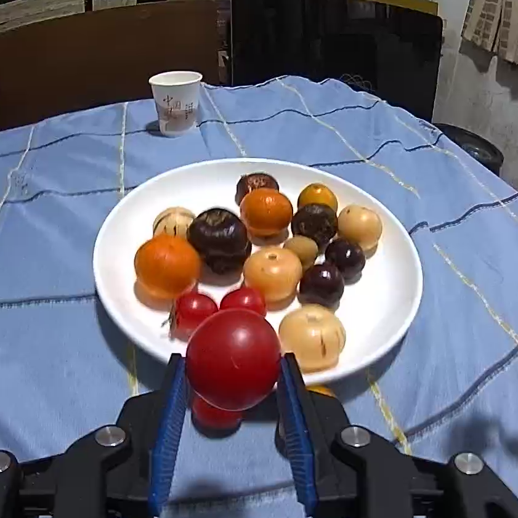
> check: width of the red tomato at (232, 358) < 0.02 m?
Nope
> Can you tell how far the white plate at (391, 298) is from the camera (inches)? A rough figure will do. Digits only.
11
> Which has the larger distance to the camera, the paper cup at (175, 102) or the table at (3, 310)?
paper cup
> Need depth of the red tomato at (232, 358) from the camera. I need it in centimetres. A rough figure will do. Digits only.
11
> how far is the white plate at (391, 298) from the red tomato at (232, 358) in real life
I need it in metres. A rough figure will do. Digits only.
0.21
